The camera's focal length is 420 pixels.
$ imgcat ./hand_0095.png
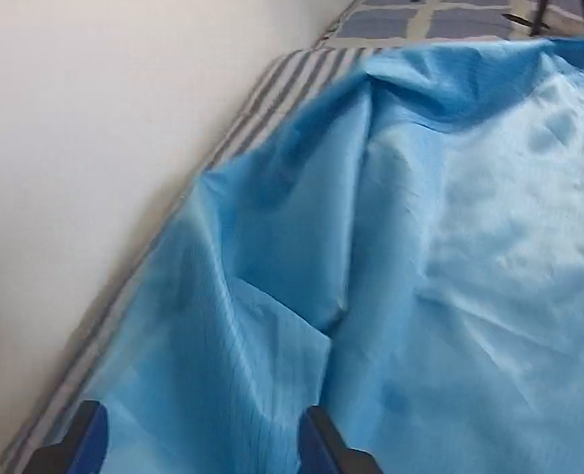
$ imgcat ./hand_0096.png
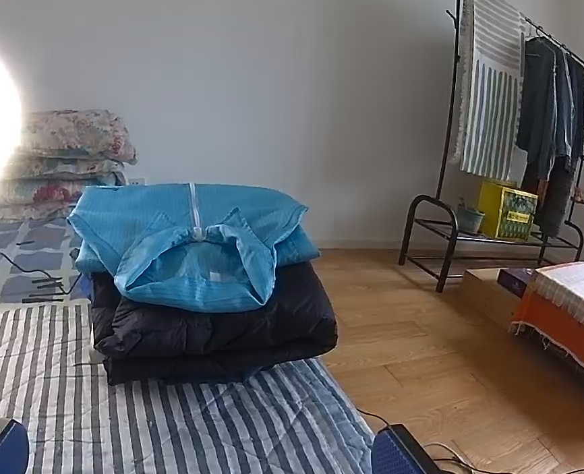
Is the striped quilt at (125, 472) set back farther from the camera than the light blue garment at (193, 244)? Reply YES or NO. NO
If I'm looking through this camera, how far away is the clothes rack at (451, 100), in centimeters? 200.5
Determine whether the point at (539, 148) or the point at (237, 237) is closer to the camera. point at (237, 237)
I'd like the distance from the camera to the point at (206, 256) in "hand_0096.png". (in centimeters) 51.1
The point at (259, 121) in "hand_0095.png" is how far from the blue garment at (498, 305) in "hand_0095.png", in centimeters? 31.9
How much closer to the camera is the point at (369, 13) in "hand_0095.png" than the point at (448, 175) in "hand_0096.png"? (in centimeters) 166.1
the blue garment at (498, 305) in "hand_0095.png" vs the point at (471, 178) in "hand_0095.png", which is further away point at (471, 178) in "hand_0095.png"
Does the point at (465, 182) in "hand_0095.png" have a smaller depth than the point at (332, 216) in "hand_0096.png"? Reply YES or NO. YES
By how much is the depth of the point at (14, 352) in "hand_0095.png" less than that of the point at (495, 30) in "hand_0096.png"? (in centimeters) 153.2
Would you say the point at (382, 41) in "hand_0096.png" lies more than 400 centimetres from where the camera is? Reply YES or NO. NO
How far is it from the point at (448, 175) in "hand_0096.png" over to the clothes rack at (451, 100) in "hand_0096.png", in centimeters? 44.1
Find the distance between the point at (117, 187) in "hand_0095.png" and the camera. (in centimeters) 36.9
